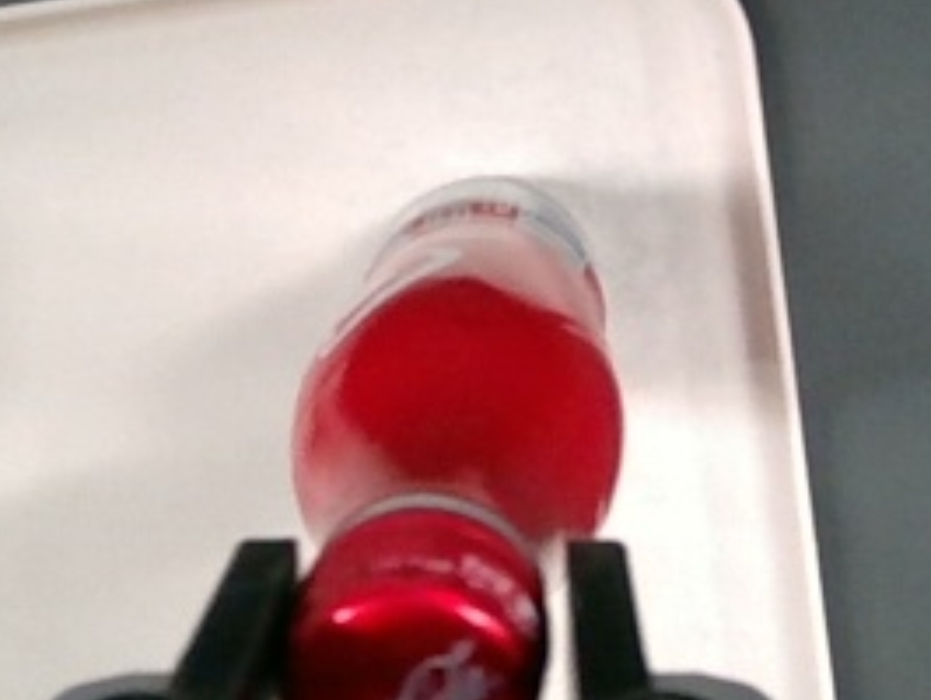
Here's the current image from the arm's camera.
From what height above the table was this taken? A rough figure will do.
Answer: roughly 31 centimeters
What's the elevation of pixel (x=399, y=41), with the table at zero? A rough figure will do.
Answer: roughly 0 centimeters
